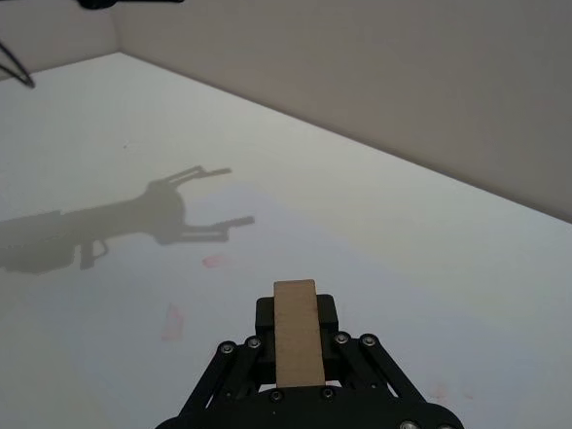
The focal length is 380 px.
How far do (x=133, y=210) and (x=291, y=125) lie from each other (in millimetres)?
232

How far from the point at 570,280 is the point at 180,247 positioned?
0.317 metres

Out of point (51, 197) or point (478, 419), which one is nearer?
point (478, 419)

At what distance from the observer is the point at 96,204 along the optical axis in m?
0.373

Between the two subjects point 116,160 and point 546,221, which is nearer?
point 546,221

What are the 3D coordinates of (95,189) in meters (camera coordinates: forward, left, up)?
(0.393, 0.196, 0.026)

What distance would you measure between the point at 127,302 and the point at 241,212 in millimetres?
127

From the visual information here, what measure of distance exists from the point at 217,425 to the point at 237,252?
22.4 centimetres

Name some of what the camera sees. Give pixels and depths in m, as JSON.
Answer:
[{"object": "small light-brown wooden stamp", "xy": [296, 334], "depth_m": 0.145}]

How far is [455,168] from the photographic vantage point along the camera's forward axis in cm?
40.0

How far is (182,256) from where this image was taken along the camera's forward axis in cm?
31.9

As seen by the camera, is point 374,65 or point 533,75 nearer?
point 533,75

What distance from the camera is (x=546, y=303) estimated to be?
0.283 meters

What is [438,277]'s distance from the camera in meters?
0.300

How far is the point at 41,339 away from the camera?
0.862 feet

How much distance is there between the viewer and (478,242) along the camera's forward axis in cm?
32.9

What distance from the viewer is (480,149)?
37.4 centimetres

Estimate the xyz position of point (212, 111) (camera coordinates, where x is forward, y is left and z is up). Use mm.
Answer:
(536, 103, 145)
